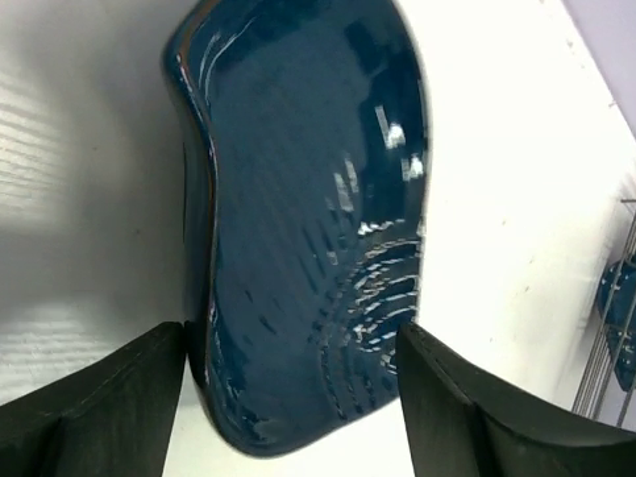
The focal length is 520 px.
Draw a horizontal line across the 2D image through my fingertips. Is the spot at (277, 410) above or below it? Below.
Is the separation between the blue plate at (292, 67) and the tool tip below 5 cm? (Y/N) N.
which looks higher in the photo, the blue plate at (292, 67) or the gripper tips The blue plate at (292, 67).
